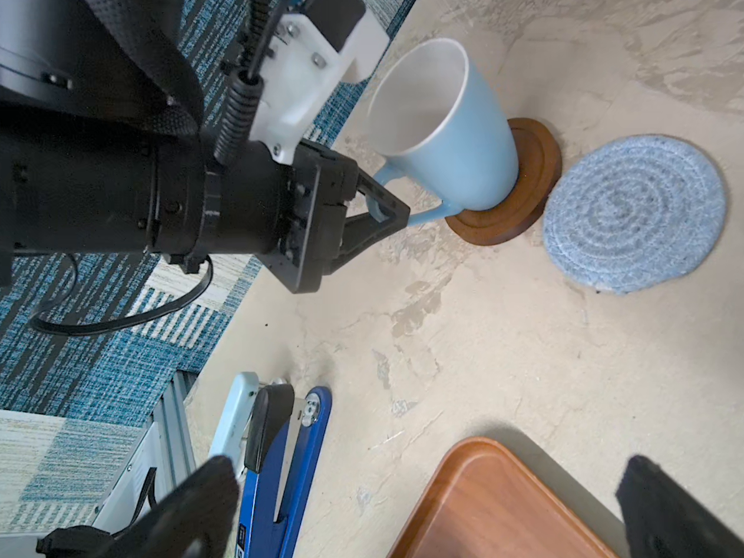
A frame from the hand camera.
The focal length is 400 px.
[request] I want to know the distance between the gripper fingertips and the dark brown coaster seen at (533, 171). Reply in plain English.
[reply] The distance from the fingertips to the dark brown coaster seen at (533, 171) is 25.8 cm.
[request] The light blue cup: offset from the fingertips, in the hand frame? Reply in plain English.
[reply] Expressed in the hand's own frame, the displacement to the light blue cup is 1.3 cm to the right, 4.0 cm up and 19.1 cm forward.
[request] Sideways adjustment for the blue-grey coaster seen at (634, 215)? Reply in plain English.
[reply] Seen from the wrist camera, the blue-grey coaster seen at (634, 215) is offset from the fingertips by 13.3 cm to the right.
